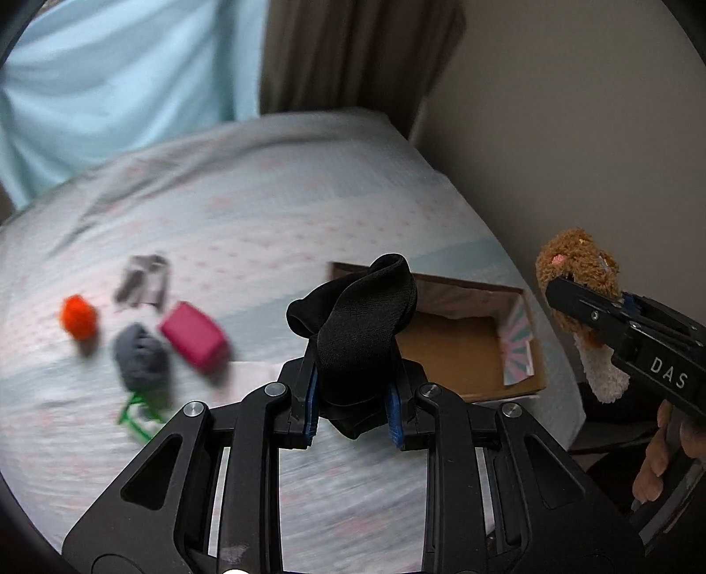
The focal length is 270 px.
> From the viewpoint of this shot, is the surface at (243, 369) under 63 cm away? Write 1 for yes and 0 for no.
1
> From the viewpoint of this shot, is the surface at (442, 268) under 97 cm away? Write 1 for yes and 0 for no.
1
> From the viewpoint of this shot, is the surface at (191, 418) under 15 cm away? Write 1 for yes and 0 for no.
1
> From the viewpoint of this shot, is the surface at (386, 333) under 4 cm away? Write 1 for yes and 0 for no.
0
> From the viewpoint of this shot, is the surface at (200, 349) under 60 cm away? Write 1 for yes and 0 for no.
1
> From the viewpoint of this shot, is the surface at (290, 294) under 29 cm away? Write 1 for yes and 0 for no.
0
